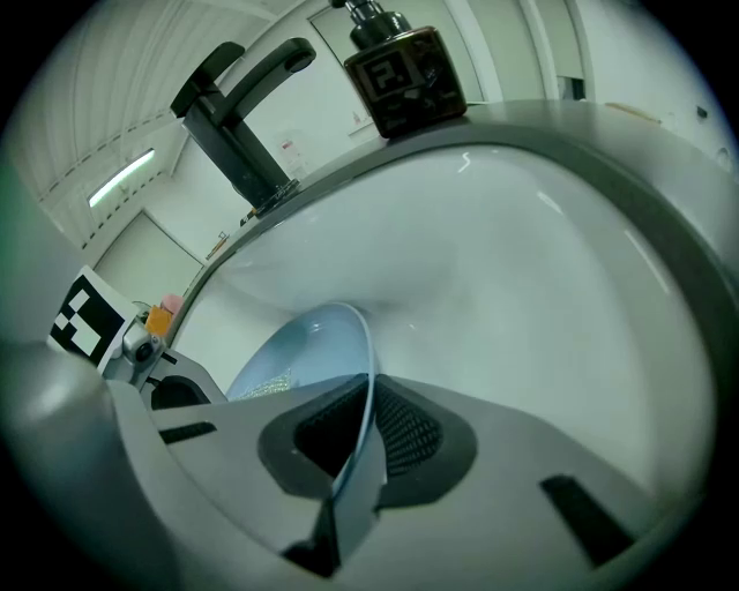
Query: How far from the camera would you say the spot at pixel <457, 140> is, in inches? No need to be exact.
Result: 3 in
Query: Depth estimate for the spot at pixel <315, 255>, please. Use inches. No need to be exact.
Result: 7 in
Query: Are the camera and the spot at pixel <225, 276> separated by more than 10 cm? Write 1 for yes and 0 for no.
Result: 1
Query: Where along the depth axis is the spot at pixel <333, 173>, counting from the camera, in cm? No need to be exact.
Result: 11 cm
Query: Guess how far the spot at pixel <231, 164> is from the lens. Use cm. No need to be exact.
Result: 12 cm
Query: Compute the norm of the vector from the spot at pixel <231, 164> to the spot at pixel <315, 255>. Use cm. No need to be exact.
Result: 13 cm
